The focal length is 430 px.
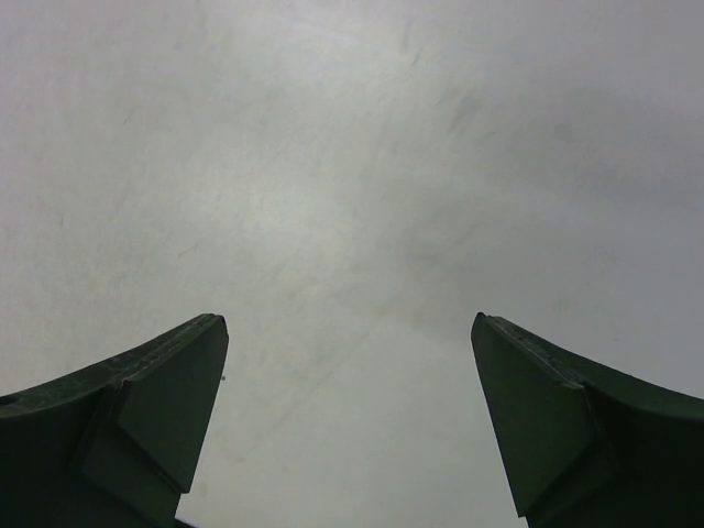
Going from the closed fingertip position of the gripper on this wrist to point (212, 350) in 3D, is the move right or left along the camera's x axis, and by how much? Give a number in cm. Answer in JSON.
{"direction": "left", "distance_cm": 3.9}

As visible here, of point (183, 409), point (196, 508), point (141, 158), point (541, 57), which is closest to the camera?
point (183, 409)

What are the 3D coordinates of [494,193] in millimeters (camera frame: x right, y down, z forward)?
(87, -42, 259)

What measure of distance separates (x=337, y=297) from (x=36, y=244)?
0.250 metres

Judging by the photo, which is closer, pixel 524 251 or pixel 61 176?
pixel 524 251

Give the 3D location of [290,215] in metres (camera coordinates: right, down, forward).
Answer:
(-0.039, -0.032, 0.291)

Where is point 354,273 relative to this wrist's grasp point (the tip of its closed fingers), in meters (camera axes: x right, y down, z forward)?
(0.006, -0.011, 0.147)

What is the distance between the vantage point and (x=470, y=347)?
0.977 feet

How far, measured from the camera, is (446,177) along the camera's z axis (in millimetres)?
262

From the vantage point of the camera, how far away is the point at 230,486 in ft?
1.307

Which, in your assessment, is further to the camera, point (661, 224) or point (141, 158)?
point (141, 158)

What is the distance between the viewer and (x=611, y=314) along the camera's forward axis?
269 mm

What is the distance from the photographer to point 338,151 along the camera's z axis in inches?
10.61

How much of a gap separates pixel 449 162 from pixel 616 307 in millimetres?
139

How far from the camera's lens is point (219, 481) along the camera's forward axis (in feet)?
1.308

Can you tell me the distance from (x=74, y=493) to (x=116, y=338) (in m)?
0.334

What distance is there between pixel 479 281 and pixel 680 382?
145mm

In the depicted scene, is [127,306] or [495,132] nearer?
[495,132]

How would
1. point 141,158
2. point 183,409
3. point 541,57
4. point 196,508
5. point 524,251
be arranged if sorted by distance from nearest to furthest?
point 183,409 → point 541,57 → point 524,251 → point 141,158 → point 196,508

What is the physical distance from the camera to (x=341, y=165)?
0.893 ft

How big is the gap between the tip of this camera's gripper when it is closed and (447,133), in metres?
0.152

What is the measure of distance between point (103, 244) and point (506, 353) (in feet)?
1.047

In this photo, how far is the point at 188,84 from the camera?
0.274 metres

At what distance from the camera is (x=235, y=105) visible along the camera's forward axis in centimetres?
27.2

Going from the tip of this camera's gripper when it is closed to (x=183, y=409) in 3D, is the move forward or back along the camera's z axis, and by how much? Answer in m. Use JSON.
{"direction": "back", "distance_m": 0.040}

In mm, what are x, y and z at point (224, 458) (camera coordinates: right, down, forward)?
(-112, 176, 386)

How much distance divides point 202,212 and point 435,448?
9.76 inches
